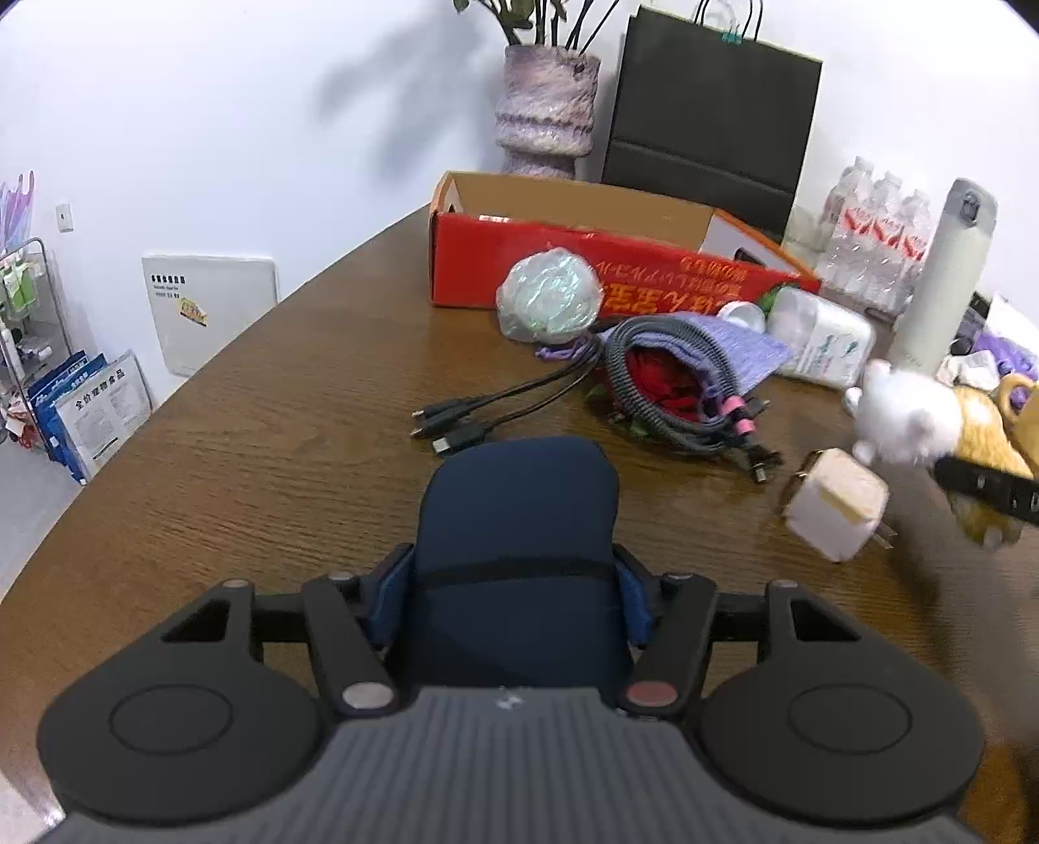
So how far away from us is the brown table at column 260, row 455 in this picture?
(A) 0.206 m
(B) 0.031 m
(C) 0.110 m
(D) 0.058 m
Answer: A
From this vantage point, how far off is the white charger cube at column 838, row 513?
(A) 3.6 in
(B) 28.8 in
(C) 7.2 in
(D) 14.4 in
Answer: C
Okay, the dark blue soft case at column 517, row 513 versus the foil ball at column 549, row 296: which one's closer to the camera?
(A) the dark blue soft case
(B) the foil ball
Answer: A
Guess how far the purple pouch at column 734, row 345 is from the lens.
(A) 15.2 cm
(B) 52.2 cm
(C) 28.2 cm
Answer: C
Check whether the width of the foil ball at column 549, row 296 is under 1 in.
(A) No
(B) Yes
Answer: A
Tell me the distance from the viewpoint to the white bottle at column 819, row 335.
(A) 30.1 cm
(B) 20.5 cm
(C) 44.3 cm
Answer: A
